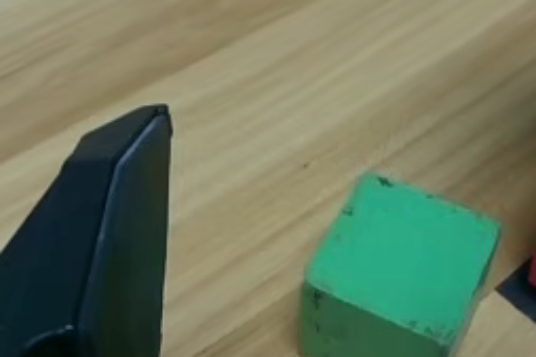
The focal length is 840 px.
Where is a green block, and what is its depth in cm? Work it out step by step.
Location: (395, 275)
Opposite edges: (314, 259), (467, 321)
Size in the image = √((467 - 314)² + (321 - 259)²) = 165 px
True size ≈ 3.9 cm
Depth = focal length · true size / size in the image = 840 · 3.9 / 165 = 19.9 cm
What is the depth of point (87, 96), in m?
0.300
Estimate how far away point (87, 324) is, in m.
0.078
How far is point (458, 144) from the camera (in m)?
0.288
